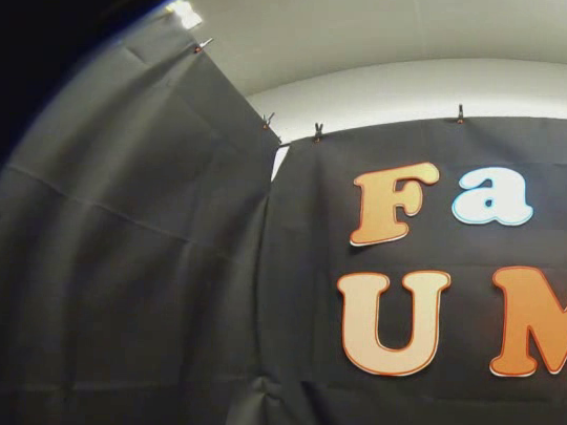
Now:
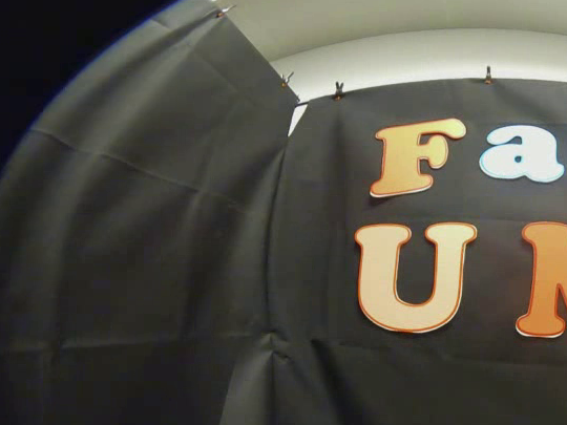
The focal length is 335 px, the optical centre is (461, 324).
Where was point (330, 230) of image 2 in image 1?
[314, 277]
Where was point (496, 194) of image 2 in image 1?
[468, 240]
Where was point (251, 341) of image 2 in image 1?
[244, 384]
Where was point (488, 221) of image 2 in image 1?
[461, 268]
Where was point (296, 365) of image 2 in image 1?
[287, 406]
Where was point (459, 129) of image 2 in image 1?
[433, 174]
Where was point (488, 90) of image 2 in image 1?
[461, 130]
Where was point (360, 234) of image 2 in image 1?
[342, 283]
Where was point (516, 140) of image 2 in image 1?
[486, 183]
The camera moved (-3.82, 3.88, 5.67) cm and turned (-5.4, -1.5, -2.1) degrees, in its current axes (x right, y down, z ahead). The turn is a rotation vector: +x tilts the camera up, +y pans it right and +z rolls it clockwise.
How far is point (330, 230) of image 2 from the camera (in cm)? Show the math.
Match in image 1: (314, 277)
Lens distortion: too large to triangulate
Estimated depth ~ 86.5 cm
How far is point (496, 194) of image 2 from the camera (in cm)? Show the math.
Match in image 1: (468, 240)
Lens distortion: too large to triangulate
Estimated depth ~ 79.0 cm
